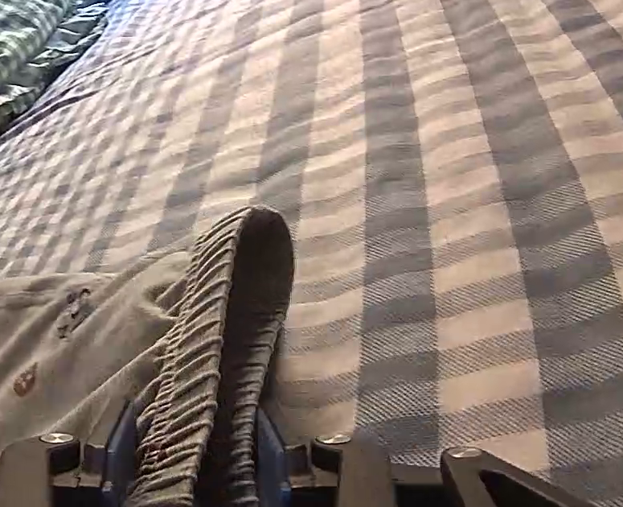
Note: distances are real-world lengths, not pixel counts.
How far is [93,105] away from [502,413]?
1.772 feet

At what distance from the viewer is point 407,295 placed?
0.218 metres

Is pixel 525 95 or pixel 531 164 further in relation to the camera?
pixel 525 95

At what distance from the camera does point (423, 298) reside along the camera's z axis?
21.4 centimetres

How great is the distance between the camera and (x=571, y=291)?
0.189 metres

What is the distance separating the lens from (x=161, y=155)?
0.406 meters

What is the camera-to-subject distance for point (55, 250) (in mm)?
377

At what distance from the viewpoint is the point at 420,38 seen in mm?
365

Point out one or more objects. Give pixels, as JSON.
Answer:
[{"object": "ribbed elastic waistband", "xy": [233, 350]}]

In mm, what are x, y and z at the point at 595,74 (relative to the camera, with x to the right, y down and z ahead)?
(144, -87, 265)

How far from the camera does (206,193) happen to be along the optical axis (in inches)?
13.36

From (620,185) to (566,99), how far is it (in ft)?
0.227

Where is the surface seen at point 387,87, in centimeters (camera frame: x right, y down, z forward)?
(4.6, -9.5, 33.7)

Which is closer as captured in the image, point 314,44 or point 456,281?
point 456,281

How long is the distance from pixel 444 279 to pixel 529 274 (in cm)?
3.2

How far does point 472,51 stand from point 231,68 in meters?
0.214

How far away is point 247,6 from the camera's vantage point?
588 mm

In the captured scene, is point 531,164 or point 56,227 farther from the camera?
point 56,227
